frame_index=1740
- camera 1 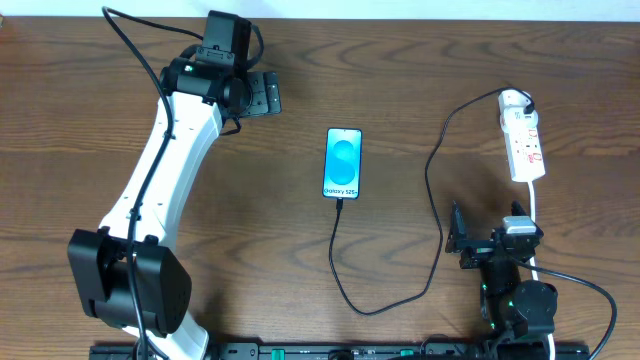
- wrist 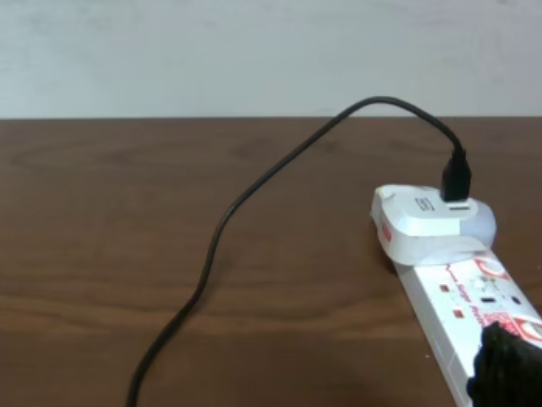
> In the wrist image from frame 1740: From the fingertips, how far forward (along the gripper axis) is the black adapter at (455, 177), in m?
Close to 0.230m.
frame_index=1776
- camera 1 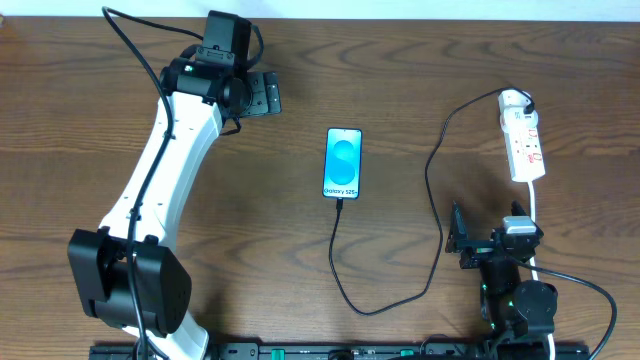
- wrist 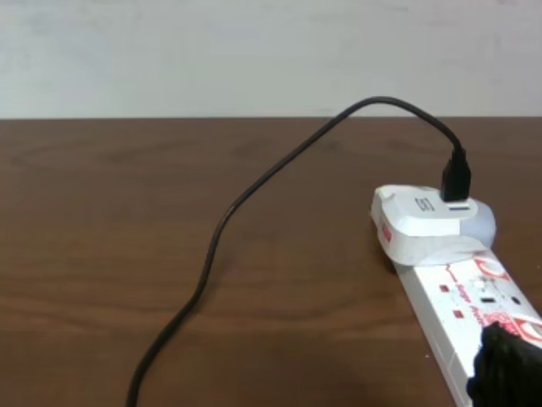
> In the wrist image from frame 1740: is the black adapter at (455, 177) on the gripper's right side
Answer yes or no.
Yes.
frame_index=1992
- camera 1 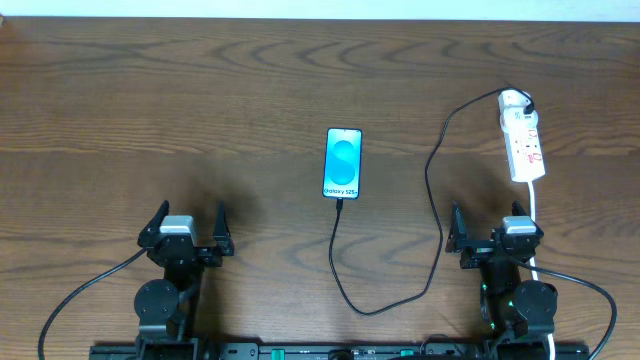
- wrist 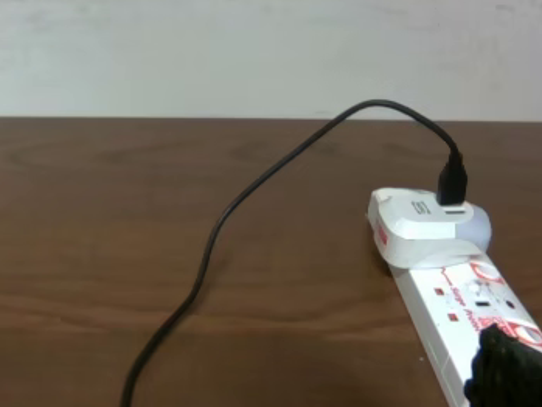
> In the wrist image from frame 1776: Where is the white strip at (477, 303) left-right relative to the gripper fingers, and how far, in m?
Estimate: 0.161m to the right.
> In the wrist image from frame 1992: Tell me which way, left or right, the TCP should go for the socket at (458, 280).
Right.
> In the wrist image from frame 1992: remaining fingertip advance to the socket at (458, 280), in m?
I'd say 0.199m.
